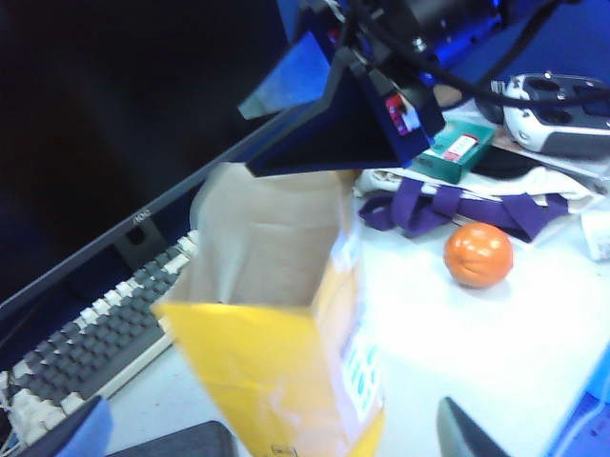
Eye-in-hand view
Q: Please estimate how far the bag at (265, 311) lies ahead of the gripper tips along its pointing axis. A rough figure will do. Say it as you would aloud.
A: one hundred eighteen millimetres
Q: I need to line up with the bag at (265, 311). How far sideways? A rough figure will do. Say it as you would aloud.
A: eighteen millimetres to the left
